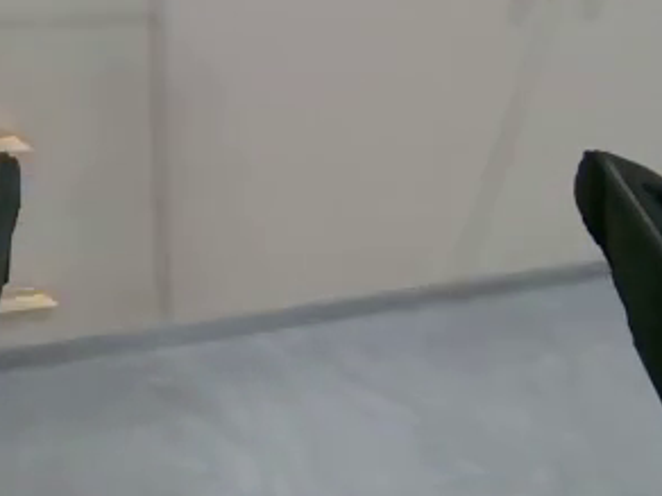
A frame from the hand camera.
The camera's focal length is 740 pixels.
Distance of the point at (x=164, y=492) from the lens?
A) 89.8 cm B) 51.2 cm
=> A) 89.8 cm
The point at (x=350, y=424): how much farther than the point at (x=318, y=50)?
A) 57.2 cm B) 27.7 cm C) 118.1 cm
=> B) 27.7 cm
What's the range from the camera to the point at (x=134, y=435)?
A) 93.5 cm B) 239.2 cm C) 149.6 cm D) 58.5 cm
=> A) 93.5 cm
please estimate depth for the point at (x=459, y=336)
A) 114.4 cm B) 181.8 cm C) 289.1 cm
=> A) 114.4 cm
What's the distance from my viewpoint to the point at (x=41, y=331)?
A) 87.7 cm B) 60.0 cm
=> A) 87.7 cm
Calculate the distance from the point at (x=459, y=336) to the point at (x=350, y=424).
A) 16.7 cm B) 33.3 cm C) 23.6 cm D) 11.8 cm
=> C) 23.6 cm
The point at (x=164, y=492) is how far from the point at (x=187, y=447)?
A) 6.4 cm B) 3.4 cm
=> A) 6.4 cm
